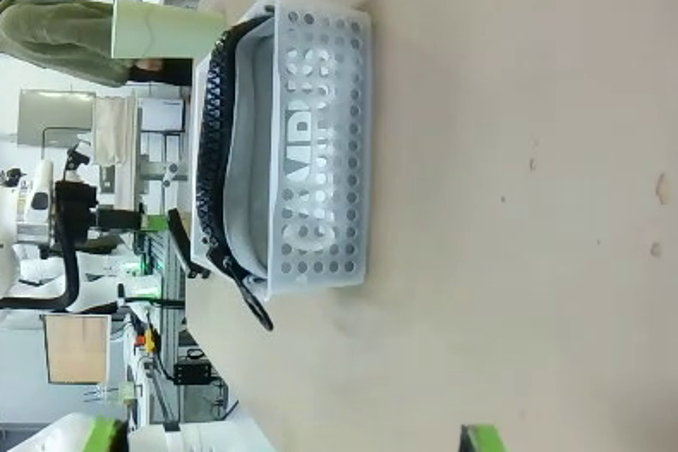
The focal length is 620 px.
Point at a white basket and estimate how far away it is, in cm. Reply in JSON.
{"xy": [309, 232], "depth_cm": 42.8}
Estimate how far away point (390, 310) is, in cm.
40.2
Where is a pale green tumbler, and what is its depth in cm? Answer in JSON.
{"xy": [148, 30], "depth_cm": 82.5}
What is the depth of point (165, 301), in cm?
219.7
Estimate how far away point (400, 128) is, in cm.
39.0
